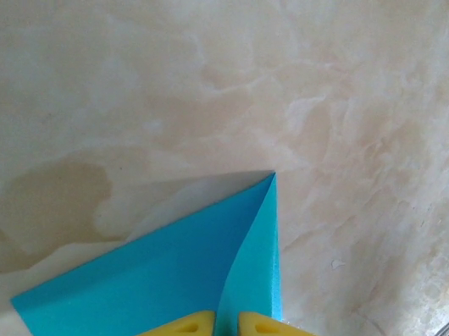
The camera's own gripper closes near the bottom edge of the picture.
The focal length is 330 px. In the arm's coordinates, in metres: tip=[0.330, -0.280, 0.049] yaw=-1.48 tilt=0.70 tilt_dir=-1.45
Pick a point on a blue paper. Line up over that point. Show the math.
Blue paper: at (214, 260)
Spot straight below the gripper: (173, 278)
Gap right in the picture ~ 0.017 m
Gap up in the picture ~ 0.000 m
Picture right, in the arm's axes = (cos(yaw), sin(yaw)) = (cos(-1.48), sin(-1.48)) = (0.091, -0.996)
Picture up, in the arm's axes = (-sin(yaw), cos(yaw)) = (0.996, 0.091)
Move = gap right * picture right + gap up * picture up = 0.017 * (0.091, -0.996) + 0.000 * (0.996, 0.091) = (0.002, -0.017) m
New position = tip + move = (0.330, -0.280) + (0.002, -0.017) = (0.332, -0.297) m
Length of the move = sqrt(0.002**2 + (-0.017)**2) = 0.017 m
Lined up before moving (within 0.02 m)? 0.017 < 0.02, so yes
